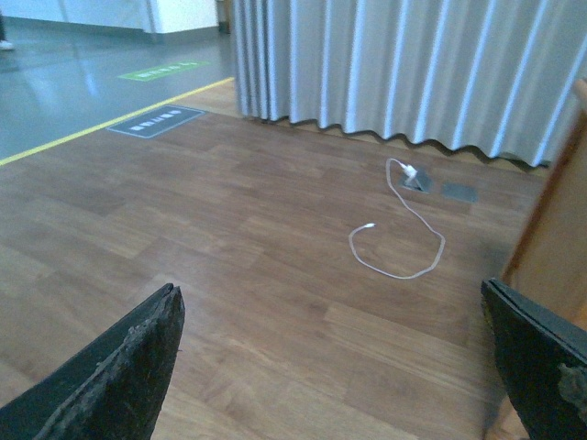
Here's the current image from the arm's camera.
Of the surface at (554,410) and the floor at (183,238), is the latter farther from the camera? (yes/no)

yes

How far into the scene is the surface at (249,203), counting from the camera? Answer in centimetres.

It's about 126.0 centimetres away.

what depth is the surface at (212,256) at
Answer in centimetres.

Estimated at 101.6 centimetres.

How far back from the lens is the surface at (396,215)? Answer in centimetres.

The camera is 120.8 centimetres from the surface at (396,215).

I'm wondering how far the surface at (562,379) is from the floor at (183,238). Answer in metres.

Roughly 1.080 metres in a straight line.

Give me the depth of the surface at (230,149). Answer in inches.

Depth: 64.8 inches.

